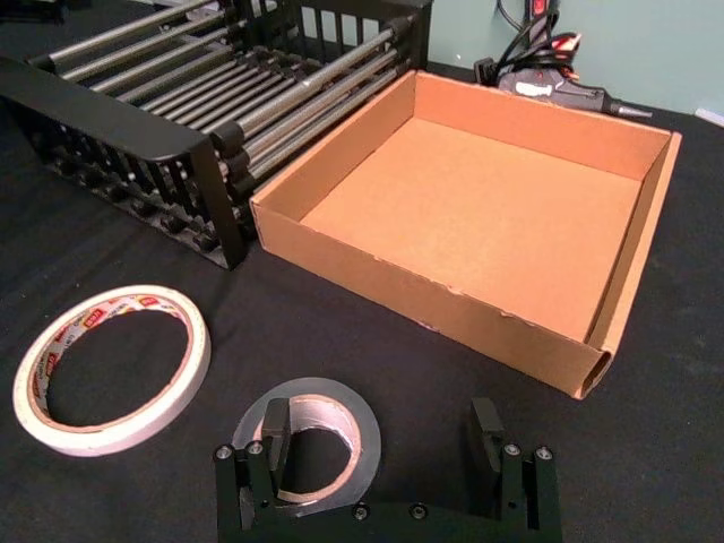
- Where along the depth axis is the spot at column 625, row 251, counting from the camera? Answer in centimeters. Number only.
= 26.0
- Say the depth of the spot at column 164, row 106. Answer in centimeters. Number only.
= 39.5
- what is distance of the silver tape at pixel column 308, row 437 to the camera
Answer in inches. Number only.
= 8.0
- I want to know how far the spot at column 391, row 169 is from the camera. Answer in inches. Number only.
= 13.4
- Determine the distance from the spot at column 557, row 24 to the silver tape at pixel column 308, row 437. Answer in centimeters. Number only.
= 40.3
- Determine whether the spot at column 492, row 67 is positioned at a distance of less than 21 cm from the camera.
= no
